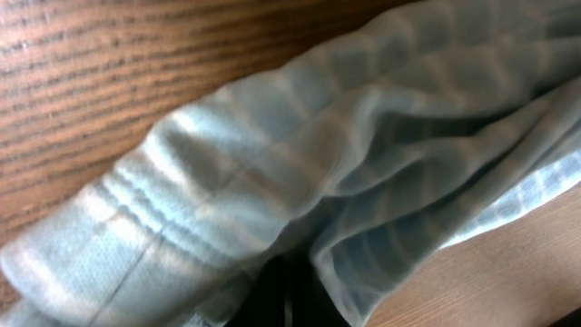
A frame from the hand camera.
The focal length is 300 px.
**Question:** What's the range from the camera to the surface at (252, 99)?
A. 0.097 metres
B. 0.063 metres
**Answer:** B

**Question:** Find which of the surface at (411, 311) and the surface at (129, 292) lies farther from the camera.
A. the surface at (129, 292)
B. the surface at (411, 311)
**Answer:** B

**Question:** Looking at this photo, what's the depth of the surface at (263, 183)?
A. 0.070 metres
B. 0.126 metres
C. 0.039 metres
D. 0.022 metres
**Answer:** A

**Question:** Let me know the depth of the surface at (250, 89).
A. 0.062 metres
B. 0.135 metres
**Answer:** A

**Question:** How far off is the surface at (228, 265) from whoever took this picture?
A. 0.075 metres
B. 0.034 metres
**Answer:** A

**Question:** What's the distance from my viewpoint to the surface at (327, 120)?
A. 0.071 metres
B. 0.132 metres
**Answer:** A

